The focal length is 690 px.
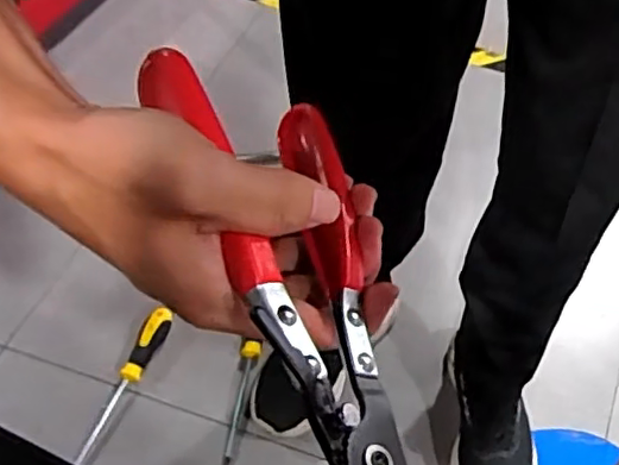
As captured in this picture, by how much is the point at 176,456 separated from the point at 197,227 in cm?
73.8

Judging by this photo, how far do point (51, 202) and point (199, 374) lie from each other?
768mm

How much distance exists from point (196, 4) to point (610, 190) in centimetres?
116.7

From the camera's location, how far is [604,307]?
1007 mm

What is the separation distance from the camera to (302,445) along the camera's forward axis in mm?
870

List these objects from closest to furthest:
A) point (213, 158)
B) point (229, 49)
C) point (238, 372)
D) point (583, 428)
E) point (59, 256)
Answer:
point (213, 158) < point (583, 428) < point (238, 372) < point (59, 256) < point (229, 49)

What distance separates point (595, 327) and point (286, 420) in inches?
19.19

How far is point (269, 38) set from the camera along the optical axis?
4.755 ft

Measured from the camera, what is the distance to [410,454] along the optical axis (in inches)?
34.16

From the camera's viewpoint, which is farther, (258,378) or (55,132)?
(258,378)

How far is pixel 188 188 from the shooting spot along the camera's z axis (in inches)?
8.53

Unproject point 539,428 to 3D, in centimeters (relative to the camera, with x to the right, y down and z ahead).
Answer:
(30.7, 26.2, 86.3)

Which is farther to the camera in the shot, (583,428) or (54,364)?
(54,364)

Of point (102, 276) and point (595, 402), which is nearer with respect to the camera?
point (595, 402)

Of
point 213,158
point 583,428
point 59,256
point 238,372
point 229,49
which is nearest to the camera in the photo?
point 213,158

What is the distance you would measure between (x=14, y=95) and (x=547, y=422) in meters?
0.83

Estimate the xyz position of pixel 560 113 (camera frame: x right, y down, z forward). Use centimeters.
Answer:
(19.5, -9.2, 51.3)

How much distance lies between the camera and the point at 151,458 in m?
0.90

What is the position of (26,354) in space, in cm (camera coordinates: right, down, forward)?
(-36.5, 16.8, 100.9)

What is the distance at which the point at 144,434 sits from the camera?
3.041ft

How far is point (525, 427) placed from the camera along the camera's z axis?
83.8 cm

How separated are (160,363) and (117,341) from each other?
7.4cm

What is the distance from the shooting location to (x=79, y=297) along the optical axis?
1050mm
